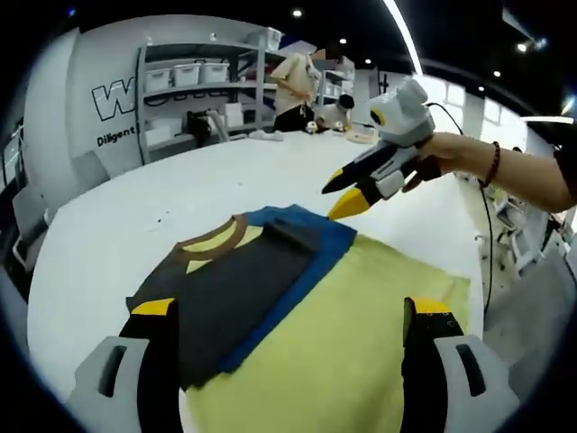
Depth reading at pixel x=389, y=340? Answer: 6.3 in
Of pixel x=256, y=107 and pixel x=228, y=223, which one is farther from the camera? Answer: pixel x=256, y=107
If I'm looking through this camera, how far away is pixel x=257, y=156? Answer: 28.7 in
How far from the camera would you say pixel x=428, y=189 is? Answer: 21.6 in
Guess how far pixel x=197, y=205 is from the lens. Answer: 15.4 in
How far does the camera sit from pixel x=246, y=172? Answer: 22.1 in
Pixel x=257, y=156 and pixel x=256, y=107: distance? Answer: 75.7 in
